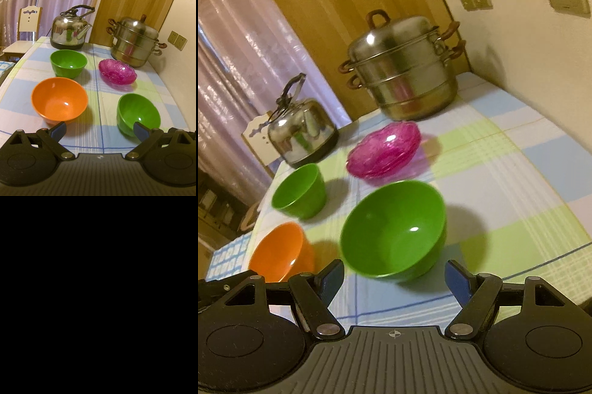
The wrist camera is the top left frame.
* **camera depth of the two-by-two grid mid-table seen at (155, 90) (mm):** 569
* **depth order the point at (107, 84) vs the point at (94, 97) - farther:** point at (107, 84)
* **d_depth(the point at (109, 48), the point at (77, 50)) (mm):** 146
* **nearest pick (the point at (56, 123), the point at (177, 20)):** point at (56, 123)
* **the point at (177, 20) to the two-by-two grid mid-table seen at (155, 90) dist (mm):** 561
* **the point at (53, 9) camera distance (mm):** 1108
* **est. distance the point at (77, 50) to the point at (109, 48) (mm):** 270
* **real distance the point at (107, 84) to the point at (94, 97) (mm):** 108
